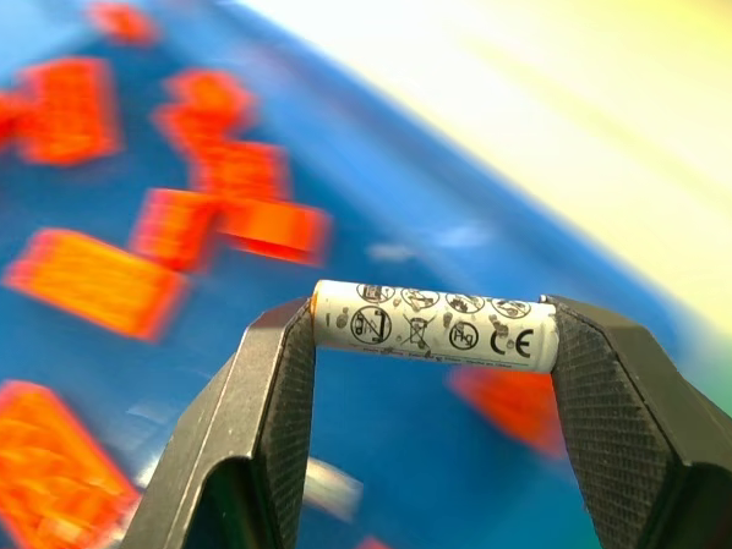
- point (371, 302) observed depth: 3.8 in
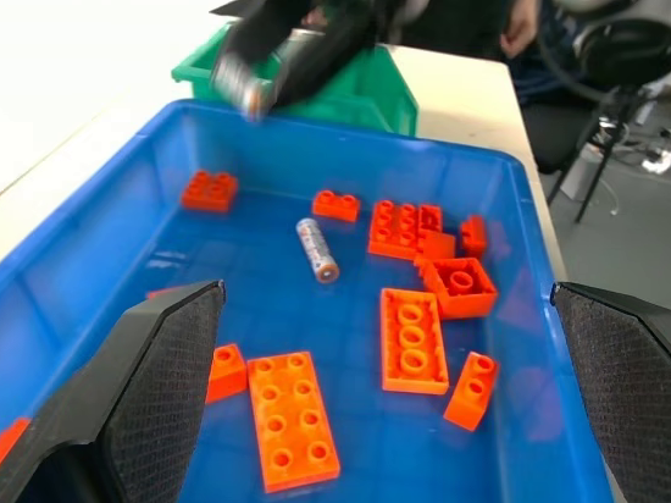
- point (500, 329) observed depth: 9.4 in
